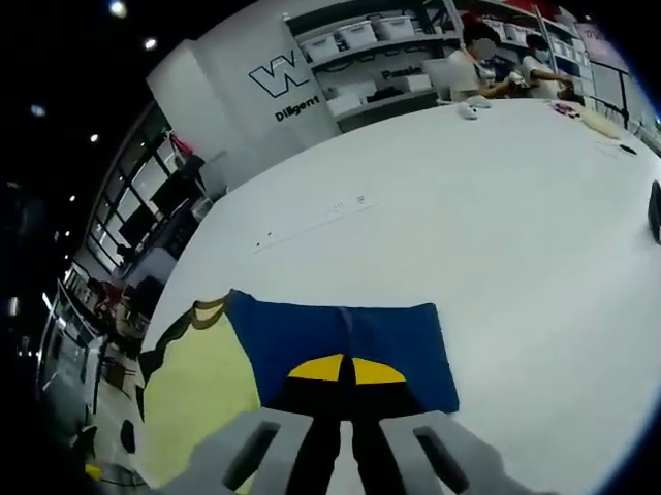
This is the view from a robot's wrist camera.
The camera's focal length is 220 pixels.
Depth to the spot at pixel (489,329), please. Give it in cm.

16.4 cm.

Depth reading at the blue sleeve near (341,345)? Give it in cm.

21.3 cm.

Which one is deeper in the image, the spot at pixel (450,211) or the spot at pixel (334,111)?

The spot at pixel (334,111).

